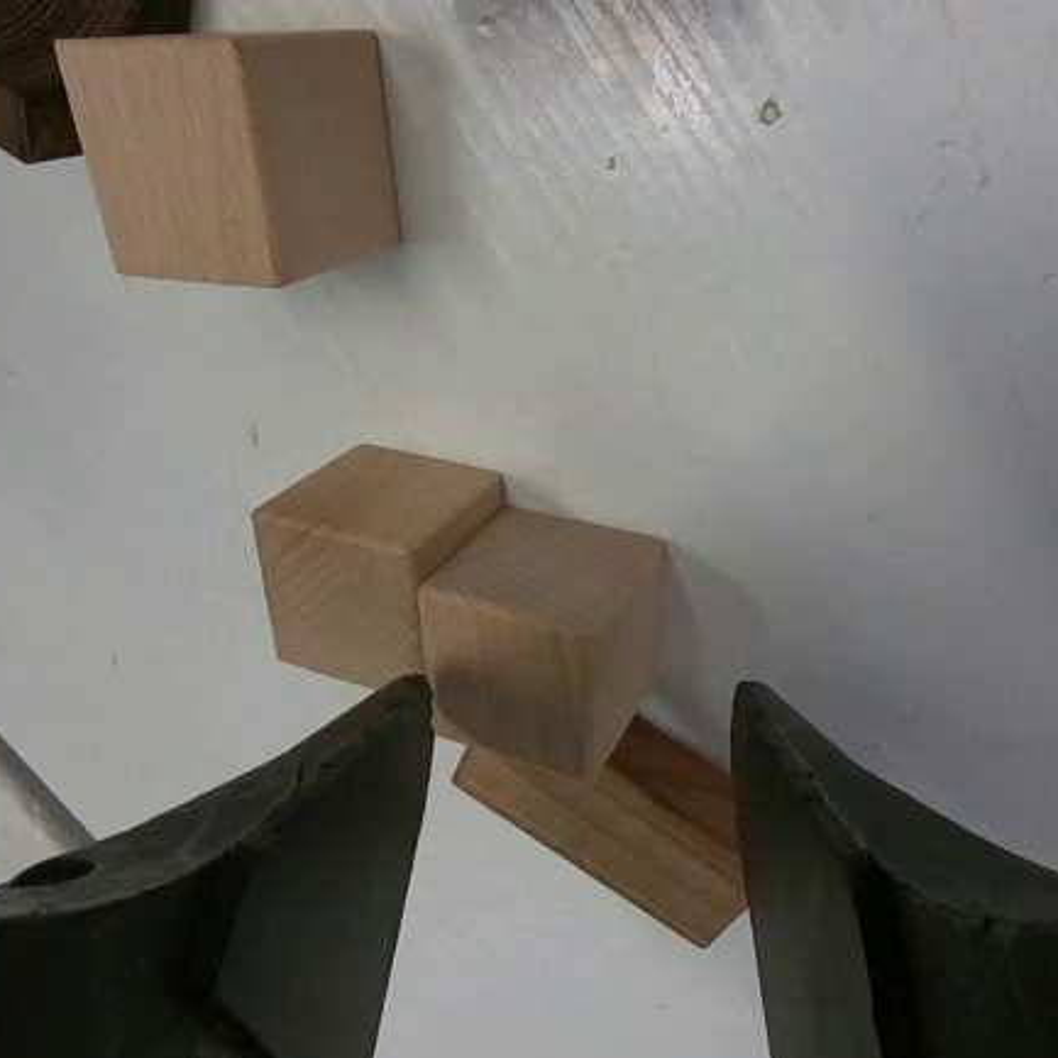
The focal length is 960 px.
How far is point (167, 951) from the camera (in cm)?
6.6
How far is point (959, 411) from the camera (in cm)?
12.9
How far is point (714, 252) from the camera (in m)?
0.131
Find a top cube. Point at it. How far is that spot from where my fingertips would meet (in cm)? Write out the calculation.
Where the fingertips would meet: at (578, 701), depth ~ 14.9 cm
Top cube: at (238, 157), depth ~ 11.9 cm
Ahead = object depth - fingertip depth = 11.9 - 14.9 = -3.0 cm
Right of the fingertips ~ -4.2 cm
Down from the fingertips ~ -7.2 cm
Distance = sqrt(ahead**2 + right**2 + down**2) = sqrt((-3.0)**2 + (-4.2)**2 + (-7.2)**2) = 8.9 cm
